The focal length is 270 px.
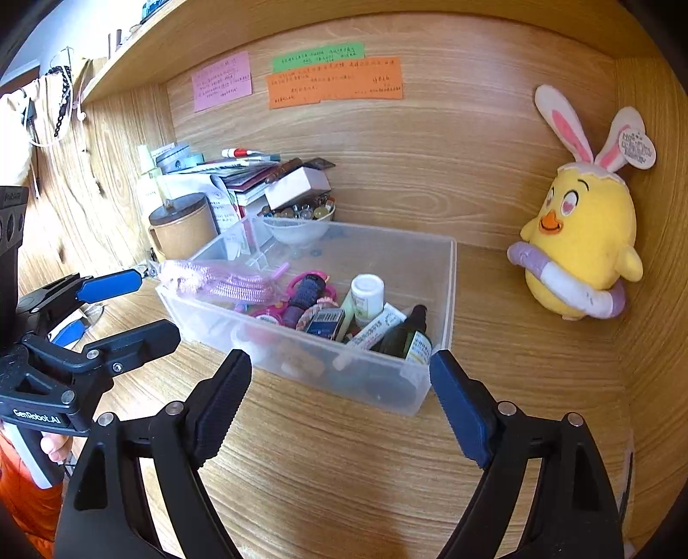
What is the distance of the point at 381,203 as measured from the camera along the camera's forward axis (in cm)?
38.5

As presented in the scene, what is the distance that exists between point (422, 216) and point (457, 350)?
0.22 metres

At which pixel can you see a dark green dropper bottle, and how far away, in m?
[408, 336], 0.199 m

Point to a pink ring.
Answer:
(331, 291)

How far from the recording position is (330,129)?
342mm

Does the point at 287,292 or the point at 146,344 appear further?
the point at 287,292

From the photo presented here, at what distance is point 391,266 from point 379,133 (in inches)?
7.53

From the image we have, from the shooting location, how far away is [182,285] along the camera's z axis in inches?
7.46

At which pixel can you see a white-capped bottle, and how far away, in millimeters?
(367, 296), 227 millimeters

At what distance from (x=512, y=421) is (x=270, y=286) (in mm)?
235

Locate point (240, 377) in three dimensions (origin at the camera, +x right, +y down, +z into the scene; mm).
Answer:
(-40, 37, 99)

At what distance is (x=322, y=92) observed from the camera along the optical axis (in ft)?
1.01

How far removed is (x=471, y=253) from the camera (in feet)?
1.16

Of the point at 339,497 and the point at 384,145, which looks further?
the point at 384,145

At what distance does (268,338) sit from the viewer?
0.18m

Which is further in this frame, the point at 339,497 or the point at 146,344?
the point at 339,497

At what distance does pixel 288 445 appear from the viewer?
174 mm

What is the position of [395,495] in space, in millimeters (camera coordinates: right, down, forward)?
(39, 142, 136)

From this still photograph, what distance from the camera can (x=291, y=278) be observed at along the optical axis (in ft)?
1.10

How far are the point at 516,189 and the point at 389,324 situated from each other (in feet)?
0.88
